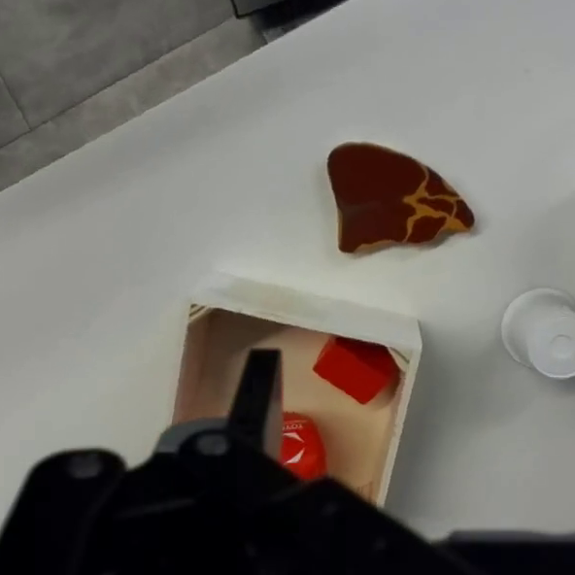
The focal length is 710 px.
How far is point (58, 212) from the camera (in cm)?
44.7
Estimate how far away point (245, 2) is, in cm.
114.2
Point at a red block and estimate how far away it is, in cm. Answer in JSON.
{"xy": [354, 366], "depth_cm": 41.3}
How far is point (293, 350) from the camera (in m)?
0.451
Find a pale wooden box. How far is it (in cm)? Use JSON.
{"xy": [224, 327], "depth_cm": 45.1}
